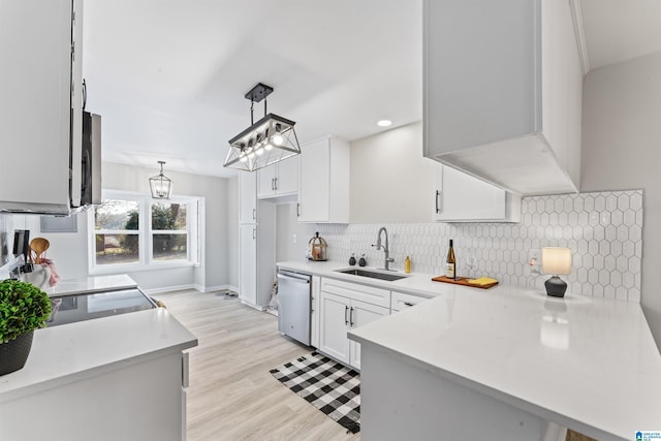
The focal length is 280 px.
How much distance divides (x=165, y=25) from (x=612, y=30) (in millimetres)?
2363

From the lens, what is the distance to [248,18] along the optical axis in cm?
144

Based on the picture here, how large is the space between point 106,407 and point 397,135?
2.94 metres

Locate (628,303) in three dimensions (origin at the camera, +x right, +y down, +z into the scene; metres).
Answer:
(1.75, 0.48, 1.64)

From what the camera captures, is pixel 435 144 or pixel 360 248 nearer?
pixel 435 144

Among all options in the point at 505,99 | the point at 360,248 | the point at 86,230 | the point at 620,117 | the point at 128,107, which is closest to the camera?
the point at 505,99

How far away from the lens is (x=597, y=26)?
144cm

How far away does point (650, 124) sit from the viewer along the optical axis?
166 cm

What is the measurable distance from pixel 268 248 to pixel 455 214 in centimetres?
313

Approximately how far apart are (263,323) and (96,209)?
12.1 ft

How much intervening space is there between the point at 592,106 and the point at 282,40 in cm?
203

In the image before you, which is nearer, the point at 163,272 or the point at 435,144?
the point at 435,144

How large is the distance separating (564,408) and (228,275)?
19.6ft

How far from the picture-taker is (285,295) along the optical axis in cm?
328

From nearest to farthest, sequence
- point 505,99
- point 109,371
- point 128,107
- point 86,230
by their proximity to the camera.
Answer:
point 505,99, point 109,371, point 128,107, point 86,230

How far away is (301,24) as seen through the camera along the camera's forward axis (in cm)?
149

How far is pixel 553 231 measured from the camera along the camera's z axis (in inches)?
76.6

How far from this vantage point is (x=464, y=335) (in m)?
1.13

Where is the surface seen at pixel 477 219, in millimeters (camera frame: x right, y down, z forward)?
(1098, -8, 2082)

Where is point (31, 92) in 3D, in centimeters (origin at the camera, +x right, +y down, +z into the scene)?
(-88, -38, 82)

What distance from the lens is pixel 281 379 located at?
8.07 ft

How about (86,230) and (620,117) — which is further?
(86,230)

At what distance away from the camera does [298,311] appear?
310 centimetres
